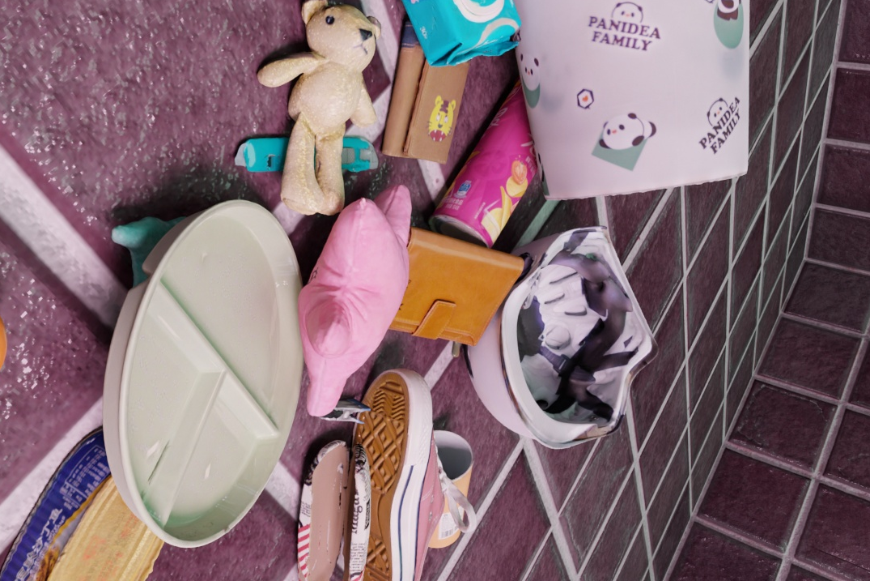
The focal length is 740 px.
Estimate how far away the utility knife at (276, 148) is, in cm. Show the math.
Opposite edges: (235, 155), (376, 155)
Real size across the view: about 11.0 cm
Size in the image = 376 - 235 = 141 px
Depth = focal length * real size / size in the image = 740 * 11.0 / 141 = 57.7 cm
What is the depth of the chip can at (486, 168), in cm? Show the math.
Opposite edges: (521, 86), (430, 229)
Real size across the view: about 17.4 cm
Size in the image = sqrt((521 - 430)^2 + (229 - 86)^2) = 169 px
Depth = focal length * real size / size in the image = 740 * 17.4 / 169 = 76.2 cm
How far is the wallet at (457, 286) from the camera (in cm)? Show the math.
Opposite edges: (408, 240), (522, 273)
Real size across the view: about 11.4 cm
Size in the image = sqrt((522 - 408)^2 + (273 - 240)^2) = 119 px
Depth = focal length * real size / size in the image = 740 * 11.4 / 119 = 70.9 cm
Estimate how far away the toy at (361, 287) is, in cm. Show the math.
Opposite edges: (409, 192), (306, 400)
Real size across the view: about 18.3 cm
Size in the image = sqrt((409 - 306)^2 + (400 - 192)^2) = 232 px
Depth = focal length * real size / size in the image = 740 * 18.3 / 232 = 58.4 cm
